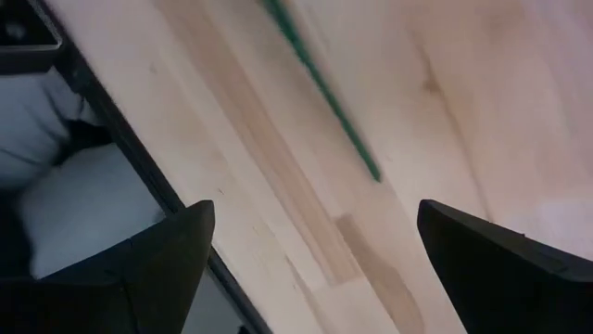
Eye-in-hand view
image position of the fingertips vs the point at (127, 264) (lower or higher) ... higher
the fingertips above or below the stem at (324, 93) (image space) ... below
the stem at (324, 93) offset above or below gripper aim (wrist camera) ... 3.4cm up
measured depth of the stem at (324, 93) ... 16.9cm
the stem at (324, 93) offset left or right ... 0.6cm right
